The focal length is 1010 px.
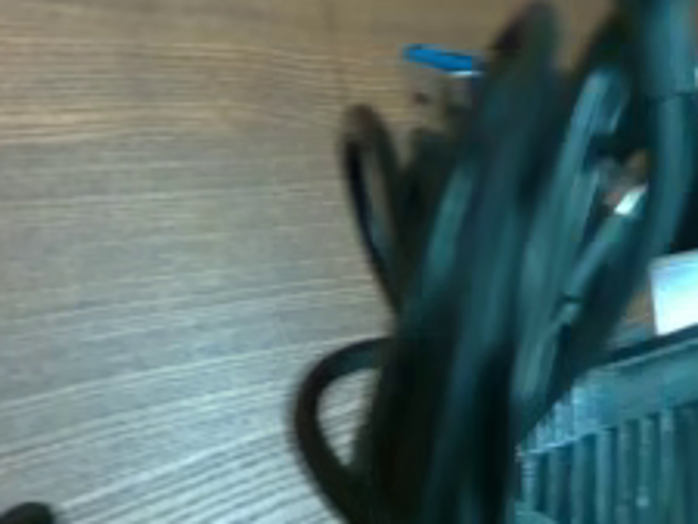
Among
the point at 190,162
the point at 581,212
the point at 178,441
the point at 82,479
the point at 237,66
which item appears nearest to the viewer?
the point at 581,212

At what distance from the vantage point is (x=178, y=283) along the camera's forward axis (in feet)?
1.25

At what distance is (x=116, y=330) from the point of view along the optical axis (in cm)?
36.2

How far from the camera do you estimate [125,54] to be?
387 millimetres

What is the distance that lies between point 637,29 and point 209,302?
0.30m

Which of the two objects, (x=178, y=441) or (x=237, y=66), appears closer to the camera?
(x=178, y=441)

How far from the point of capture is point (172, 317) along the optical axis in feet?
1.24

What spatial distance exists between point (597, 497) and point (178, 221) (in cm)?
26.1

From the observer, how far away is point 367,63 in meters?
0.48

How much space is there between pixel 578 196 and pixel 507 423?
0.082 feet

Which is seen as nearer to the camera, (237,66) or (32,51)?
(32,51)

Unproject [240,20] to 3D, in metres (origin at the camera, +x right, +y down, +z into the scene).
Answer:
(-0.045, -0.103, 0.429)

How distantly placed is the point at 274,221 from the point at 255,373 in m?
0.06

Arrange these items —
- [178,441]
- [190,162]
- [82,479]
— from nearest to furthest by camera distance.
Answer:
[82,479], [178,441], [190,162]

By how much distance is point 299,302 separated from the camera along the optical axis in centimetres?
42.0

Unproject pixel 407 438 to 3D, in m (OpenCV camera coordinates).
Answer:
(0.006, 0.017, 0.096)

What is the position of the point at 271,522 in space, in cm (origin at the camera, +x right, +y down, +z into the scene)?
(-2.8, 9.7, 38.9)

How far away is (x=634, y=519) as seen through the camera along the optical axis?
0.512 feet

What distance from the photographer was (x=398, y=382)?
0.10 metres

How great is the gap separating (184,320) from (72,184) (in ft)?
0.21

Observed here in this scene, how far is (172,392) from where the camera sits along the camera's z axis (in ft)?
1.22

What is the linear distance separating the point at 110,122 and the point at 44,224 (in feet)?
0.16
